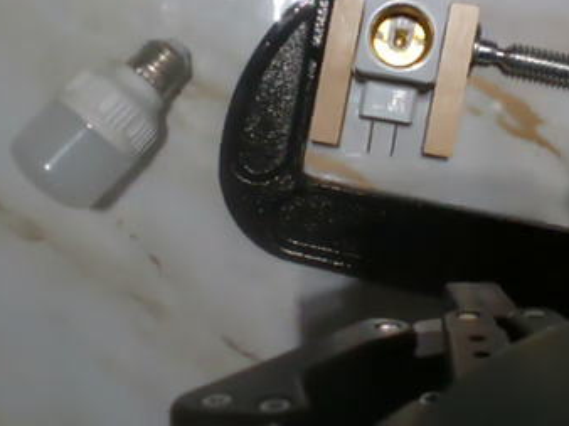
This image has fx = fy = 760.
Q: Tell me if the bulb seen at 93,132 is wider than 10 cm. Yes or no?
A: no
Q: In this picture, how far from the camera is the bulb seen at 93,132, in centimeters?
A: That's 33.9 cm.
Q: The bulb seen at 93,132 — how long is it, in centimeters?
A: It's about 9.4 cm long.
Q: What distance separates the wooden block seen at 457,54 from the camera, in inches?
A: The camera is 14.5 in from the wooden block seen at 457,54.
